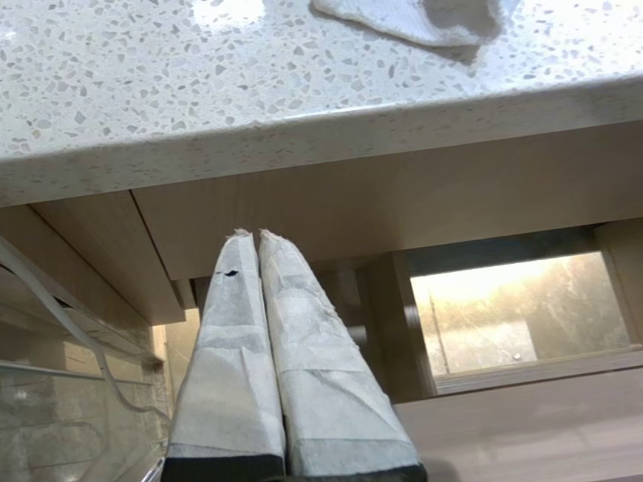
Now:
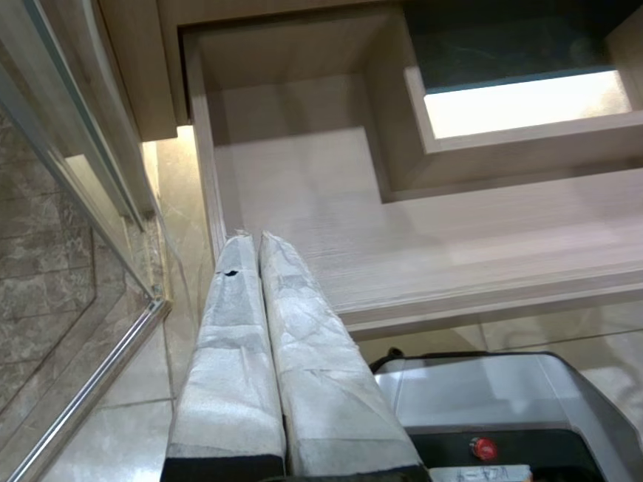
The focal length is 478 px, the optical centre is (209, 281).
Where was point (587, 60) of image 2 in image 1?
[584, 243]
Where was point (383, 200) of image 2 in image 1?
hidden
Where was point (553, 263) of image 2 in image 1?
[545, 464]
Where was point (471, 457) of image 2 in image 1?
out of view
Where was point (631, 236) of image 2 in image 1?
[620, 437]
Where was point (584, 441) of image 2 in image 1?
out of view
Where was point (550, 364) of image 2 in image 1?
out of view
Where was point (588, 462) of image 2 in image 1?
out of view
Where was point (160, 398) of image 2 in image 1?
out of view
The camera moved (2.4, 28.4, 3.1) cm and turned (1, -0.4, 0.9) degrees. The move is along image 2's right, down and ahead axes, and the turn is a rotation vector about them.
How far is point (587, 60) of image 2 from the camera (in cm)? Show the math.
In image 1: (584, 243)
Lens distortion: too large to triangulate
Depth by eye ≈ 72.2 cm
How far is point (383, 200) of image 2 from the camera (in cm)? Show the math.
In image 1: hidden, so can't triangulate
Depth by eye ≈ 64.0 cm
